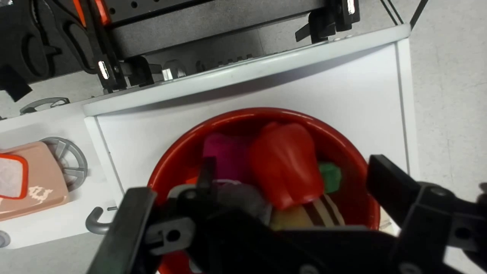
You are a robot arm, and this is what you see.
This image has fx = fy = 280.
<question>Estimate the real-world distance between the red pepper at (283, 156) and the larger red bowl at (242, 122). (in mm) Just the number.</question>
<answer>40</answer>
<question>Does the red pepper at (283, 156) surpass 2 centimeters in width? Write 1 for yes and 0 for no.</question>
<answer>1</answer>
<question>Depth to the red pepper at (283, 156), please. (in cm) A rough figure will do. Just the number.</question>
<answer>16</answer>
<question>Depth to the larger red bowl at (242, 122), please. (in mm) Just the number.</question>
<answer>183</answer>
